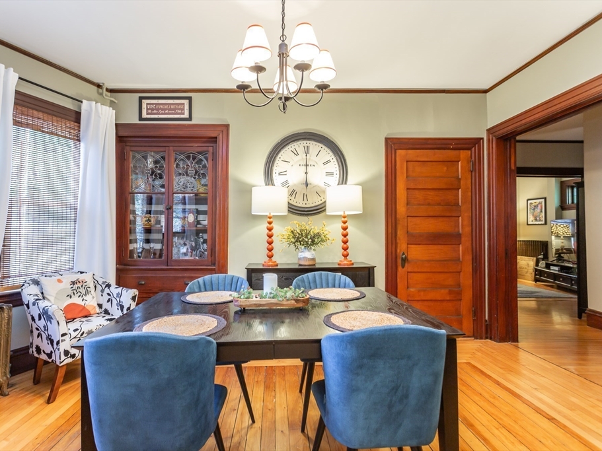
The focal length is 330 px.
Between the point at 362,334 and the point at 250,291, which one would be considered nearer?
the point at 362,334

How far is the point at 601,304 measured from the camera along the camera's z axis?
4.03 m

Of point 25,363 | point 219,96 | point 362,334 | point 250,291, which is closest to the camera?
point 362,334

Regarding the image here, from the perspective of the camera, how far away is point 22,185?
2.67 metres

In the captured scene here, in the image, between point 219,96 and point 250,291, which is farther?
point 219,96

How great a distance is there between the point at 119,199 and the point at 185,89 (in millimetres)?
1365

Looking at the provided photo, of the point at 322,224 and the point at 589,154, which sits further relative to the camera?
the point at 589,154

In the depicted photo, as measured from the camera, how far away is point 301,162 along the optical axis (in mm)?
3450

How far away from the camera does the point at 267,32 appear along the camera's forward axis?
7.97 feet

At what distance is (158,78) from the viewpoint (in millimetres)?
3152

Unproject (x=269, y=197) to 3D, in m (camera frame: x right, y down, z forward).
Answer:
(-0.29, -0.26, 3.02)

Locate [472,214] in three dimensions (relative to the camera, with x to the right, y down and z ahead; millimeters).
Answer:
(1818, -113, 3559)

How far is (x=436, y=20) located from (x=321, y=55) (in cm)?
111

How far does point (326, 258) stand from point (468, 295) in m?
1.56

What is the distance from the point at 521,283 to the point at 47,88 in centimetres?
902

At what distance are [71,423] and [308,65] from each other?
2491 mm

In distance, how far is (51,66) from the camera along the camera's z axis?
288cm

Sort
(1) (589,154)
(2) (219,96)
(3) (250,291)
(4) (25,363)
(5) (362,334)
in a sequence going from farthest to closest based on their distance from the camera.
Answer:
(1) (589,154)
(2) (219,96)
(4) (25,363)
(3) (250,291)
(5) (362,334)

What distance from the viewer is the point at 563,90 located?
8.74ft

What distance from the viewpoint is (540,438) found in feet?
6.17

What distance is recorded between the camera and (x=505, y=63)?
303 cm

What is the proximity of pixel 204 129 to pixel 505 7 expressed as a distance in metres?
2.69

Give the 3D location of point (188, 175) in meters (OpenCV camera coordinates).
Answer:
(-1.23, -0.55, 3.50)
